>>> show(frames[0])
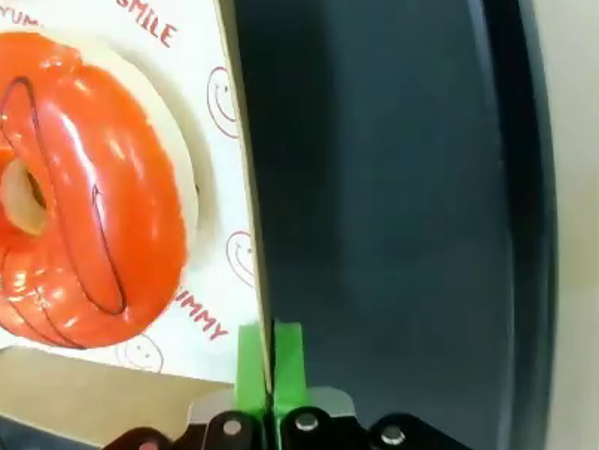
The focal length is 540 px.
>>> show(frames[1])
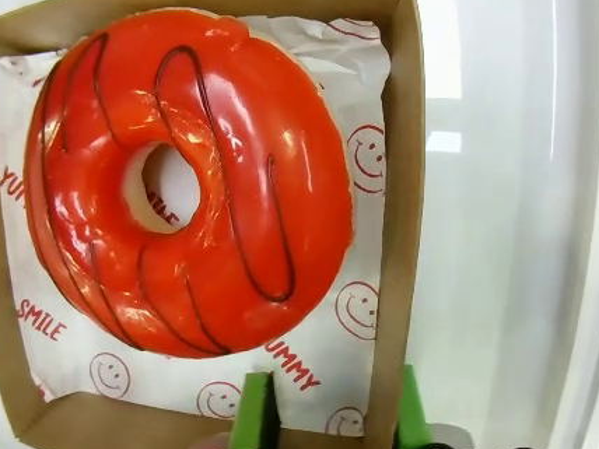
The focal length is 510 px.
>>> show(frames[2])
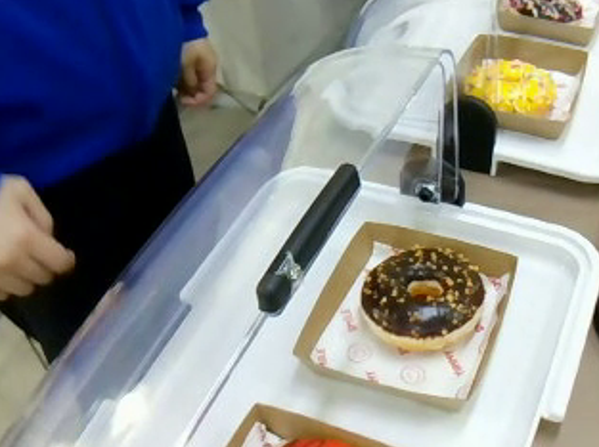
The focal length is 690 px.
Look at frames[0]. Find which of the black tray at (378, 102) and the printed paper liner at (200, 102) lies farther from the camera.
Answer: black tray
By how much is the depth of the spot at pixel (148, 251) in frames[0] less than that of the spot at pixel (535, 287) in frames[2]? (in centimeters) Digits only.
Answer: 41
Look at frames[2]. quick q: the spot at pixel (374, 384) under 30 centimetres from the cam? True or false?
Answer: False
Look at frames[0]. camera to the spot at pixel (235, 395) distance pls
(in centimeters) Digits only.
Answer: 12
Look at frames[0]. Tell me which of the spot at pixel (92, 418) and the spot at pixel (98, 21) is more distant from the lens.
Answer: spot at pixel (92, 418)
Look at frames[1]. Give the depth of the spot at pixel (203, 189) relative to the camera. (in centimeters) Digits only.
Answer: 12
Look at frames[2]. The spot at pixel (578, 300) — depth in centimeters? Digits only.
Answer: 50
